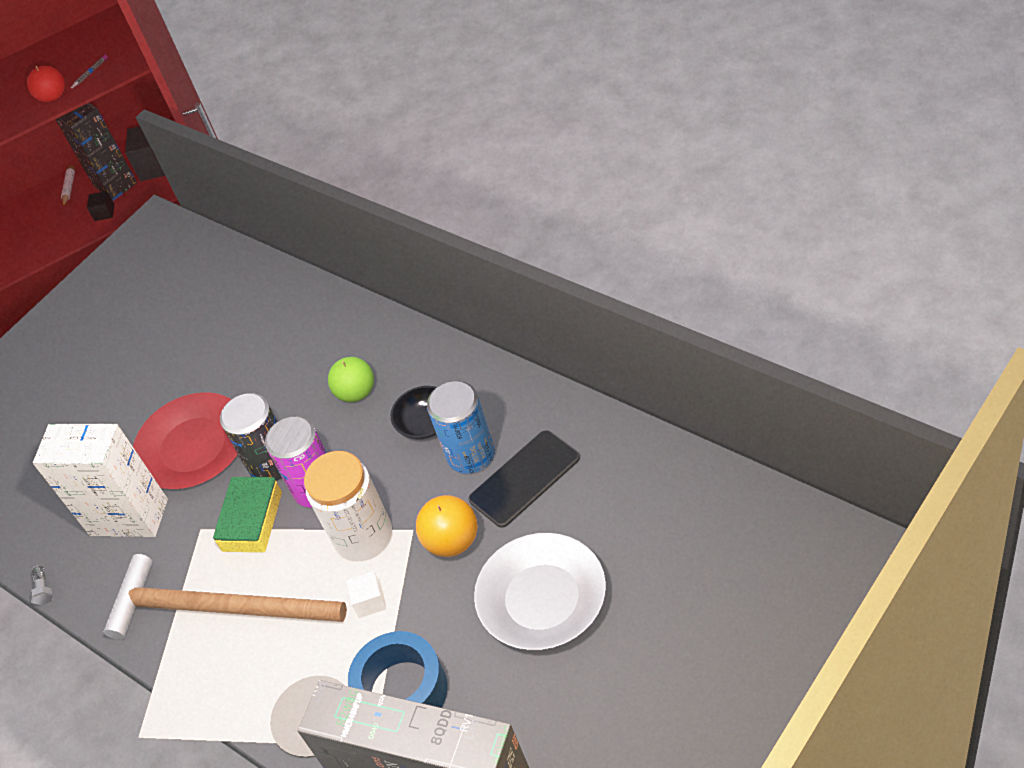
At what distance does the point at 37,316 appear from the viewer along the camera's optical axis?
84.91 inches

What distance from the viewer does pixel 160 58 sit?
243.7 centimetres

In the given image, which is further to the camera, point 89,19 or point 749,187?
point 749,187

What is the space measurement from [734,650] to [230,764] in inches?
46.99

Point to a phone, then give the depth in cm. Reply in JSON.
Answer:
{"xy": [523, 478], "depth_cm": 178.5}

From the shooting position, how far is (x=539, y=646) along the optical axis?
63.69 inches

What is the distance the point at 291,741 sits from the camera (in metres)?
1.616

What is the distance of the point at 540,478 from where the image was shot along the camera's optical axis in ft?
5.842

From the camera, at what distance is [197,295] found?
6.956 feet

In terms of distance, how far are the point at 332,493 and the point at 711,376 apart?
1.626 feet

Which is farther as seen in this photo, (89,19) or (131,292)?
(89,19)

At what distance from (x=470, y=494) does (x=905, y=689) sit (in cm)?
61.9

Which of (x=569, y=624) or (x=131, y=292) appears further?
(x=131, y=292)

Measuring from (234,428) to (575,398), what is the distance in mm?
453

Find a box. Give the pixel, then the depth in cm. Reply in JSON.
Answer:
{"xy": [101, 479], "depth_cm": 174.4}

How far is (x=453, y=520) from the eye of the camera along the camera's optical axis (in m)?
1.694

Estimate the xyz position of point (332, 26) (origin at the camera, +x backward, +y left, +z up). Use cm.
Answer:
(-375.8, 48.9, 97.4)

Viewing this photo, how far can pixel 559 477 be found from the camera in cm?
178.1

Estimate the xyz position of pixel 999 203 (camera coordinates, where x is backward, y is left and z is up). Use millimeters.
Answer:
(-2926, -1034, 383)
